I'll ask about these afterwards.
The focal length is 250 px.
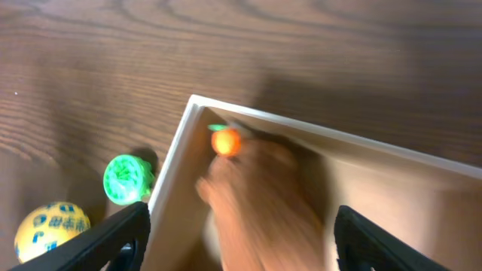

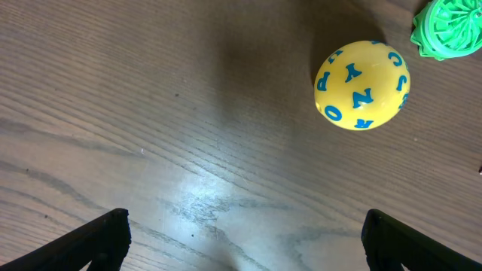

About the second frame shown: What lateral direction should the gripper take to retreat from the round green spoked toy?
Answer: left
